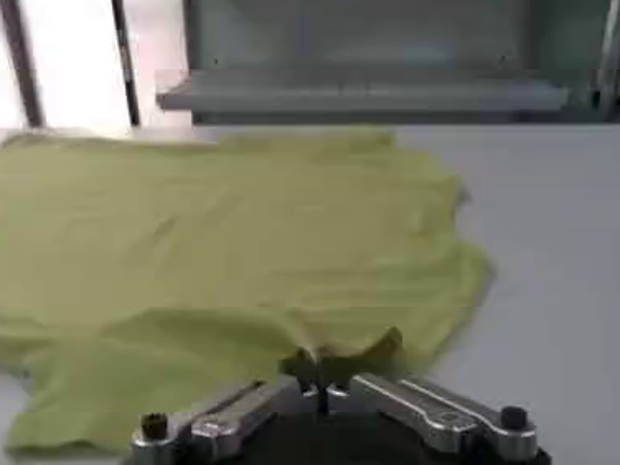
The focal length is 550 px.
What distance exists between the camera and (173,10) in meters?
1.709

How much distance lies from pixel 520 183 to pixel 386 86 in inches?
31.89

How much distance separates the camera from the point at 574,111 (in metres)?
1.155

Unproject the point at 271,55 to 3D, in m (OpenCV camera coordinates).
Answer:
(-0.109, -0.497, 1.552)

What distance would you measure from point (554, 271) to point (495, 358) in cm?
10.6

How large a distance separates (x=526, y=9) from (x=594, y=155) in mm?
1043

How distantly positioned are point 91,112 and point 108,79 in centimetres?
14.1

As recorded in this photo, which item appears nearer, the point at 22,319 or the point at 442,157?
the point at 22,319

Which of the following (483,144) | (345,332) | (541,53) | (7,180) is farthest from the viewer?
(541,53)

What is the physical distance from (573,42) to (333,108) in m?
0.628

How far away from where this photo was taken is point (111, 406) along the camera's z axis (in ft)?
0.771

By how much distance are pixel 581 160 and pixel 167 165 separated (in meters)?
0.415

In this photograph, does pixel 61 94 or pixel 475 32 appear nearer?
pixel 475 32

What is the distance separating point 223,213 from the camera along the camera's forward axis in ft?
1.434

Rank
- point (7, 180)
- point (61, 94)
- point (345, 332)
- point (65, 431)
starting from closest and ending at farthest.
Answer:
point (65, 431), point (345, 332), point (7, 180), point (61, 94)

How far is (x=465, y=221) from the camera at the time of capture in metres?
0.418

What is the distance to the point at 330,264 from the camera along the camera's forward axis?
0.355m

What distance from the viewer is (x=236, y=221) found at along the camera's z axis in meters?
0.422

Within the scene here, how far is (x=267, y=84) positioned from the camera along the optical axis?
130.8 cm

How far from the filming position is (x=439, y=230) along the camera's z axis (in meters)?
0.398

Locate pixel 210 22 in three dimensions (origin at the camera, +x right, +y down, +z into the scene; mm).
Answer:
(-278, -583, 1531)

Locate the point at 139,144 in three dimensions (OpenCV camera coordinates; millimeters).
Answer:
(-193, -100, 619)

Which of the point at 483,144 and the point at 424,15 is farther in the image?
the point at 424,15
